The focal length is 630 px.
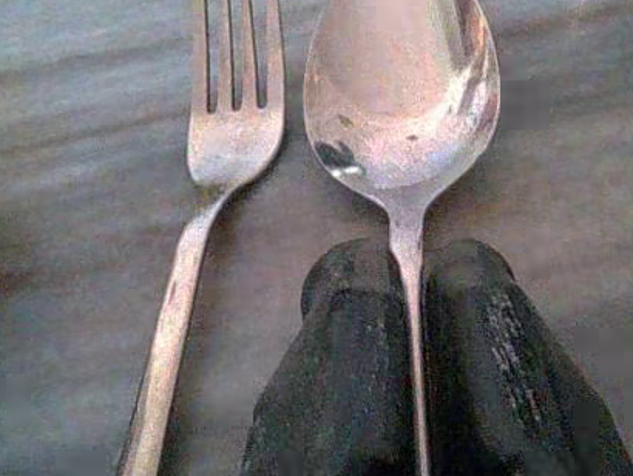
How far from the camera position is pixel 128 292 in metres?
0.11

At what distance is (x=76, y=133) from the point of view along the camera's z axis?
0.14 m

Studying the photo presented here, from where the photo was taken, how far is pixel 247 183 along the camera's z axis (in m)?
0.12

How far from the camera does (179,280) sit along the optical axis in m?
0.11

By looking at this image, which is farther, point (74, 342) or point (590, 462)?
point (74, 342)

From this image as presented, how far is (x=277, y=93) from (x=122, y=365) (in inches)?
2.54

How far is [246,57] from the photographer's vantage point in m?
0.15

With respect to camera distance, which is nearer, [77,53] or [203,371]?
[203,371]

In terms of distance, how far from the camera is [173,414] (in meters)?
0.09

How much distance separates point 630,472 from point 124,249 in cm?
9.0

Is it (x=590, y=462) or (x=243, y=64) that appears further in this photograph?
(x=243, y=64)

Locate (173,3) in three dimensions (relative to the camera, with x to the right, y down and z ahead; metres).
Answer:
(-0.038, -0.063, 0.172)

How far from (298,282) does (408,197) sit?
0.03 m

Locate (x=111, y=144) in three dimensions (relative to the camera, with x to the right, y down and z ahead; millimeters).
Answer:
(-44, -20, 139)

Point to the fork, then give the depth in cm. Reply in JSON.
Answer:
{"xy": [227, 116], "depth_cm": 13.4}

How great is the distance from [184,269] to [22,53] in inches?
4.07

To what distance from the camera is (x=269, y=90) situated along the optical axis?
0.443 feet

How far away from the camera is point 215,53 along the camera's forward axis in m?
0.15
